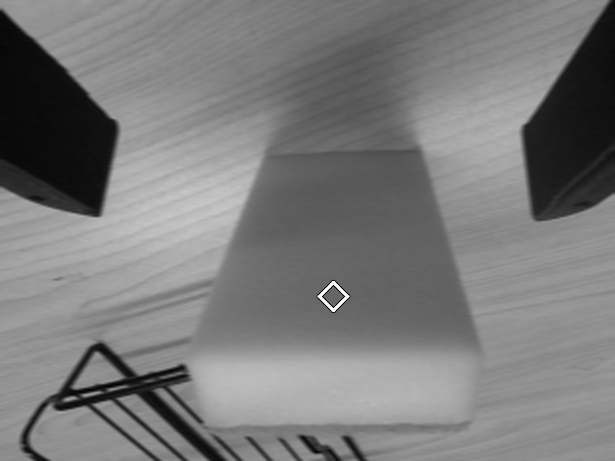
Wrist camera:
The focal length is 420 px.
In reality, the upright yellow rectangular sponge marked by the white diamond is seven centimetres wide.
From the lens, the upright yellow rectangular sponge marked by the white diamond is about eleven centimetres away.
